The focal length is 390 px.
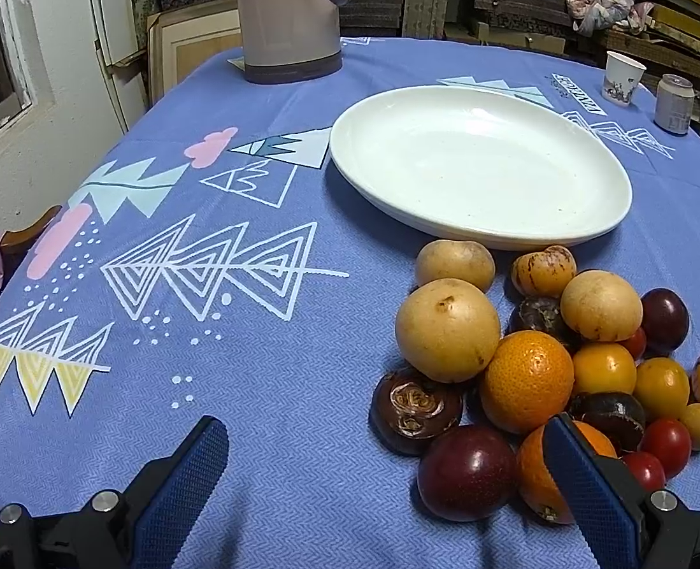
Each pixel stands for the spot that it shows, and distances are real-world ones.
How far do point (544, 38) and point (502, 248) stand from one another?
1.47 m

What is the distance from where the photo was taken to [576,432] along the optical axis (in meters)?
0.09

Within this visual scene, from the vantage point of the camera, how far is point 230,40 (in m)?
1.24

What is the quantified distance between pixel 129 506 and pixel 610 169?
389 mm

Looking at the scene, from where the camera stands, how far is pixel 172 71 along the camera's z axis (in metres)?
1.32

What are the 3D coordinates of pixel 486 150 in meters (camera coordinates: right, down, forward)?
(0.128, -0.129, 0.343)

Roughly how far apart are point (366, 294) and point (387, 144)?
175 millimetres

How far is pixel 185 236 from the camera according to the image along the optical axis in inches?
11.21

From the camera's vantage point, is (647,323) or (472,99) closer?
(647,323)

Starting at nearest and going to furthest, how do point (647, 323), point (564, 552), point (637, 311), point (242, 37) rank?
point (564, 552) → point (637, 311) → point (647, 323) → point (242, 37)

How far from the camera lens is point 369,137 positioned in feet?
1.11

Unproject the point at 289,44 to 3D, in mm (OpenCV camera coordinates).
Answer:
(-94, -345, 483)

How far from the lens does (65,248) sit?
0.926ft

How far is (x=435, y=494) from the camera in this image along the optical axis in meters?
0.13

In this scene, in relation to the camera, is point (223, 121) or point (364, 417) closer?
point (364, 417)

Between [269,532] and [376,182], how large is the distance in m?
0.25

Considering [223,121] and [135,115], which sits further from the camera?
[135,115]

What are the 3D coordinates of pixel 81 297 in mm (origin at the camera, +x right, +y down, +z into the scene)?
(-202, 7, 244)

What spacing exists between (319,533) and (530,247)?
0.636 ft

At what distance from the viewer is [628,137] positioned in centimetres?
40.1

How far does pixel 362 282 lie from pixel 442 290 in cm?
8.6

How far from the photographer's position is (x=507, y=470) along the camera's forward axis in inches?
5.00

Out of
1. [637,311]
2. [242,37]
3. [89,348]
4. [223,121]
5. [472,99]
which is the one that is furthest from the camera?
[242,37]
